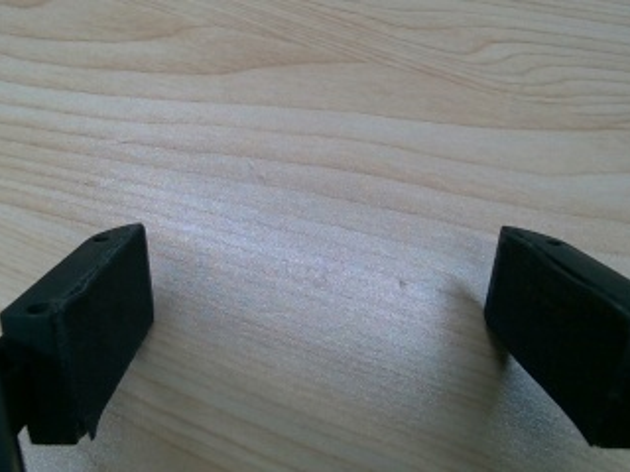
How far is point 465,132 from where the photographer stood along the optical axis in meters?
0.13

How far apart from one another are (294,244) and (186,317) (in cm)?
3.2

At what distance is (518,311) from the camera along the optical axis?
0.08 meters

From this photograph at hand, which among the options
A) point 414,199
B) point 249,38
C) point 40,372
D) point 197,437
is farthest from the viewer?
point 249,38

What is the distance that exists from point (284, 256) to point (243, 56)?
7.4 centimetres

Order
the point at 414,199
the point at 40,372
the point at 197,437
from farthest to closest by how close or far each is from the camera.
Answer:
the point at 414,199 → the point at 197,437 → the point at 40,372

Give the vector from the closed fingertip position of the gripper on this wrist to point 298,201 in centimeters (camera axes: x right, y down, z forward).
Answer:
(-0.5, -1.6, 0.3)

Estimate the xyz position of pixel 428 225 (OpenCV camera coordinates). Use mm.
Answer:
(29, -3, 115)

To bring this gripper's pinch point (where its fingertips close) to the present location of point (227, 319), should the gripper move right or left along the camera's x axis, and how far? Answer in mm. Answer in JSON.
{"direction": "left", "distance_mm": 21}

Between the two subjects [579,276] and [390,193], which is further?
[390,193]

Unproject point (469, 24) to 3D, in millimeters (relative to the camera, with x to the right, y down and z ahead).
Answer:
(54, -74, 153)

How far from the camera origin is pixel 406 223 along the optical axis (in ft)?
0.38

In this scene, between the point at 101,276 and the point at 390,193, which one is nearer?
the point at 101,276

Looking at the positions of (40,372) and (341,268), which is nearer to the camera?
(40,372)

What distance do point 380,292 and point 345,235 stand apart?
0.02 m

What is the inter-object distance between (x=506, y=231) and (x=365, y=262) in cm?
3.4

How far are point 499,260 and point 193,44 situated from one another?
117 millimetres

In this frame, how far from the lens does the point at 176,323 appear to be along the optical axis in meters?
0.10

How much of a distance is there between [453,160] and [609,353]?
72 millimetres

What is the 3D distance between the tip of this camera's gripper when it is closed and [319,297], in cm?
1.3

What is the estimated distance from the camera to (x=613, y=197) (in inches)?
4.83

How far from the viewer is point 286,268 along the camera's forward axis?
0.11m

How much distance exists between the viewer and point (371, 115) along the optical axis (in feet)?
0.43

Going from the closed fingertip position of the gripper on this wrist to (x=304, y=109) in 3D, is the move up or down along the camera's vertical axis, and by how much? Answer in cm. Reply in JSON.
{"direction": "up", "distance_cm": 4.5}

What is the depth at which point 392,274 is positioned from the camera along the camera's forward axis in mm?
108

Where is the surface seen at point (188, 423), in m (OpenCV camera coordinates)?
(-0.027, 0.040, 0.088)

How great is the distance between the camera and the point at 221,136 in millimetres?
124
